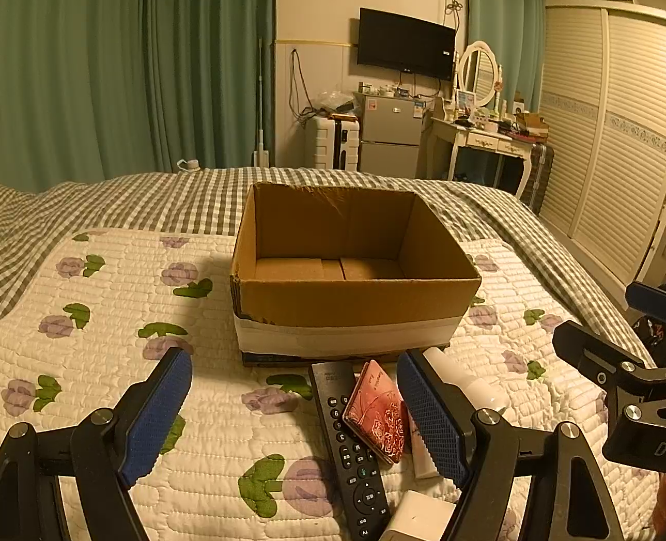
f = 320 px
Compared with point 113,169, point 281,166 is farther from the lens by 85.0 centimetres.
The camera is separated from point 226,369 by 27.2 centimetres.
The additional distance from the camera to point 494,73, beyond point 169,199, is 136.9 centimetres.
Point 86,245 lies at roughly 35.2 centimetres from the camera.
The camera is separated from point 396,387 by 26.0 centimetres.
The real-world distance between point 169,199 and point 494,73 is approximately 249.4 centimetres.
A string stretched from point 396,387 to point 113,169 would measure 180.1 centimetres.
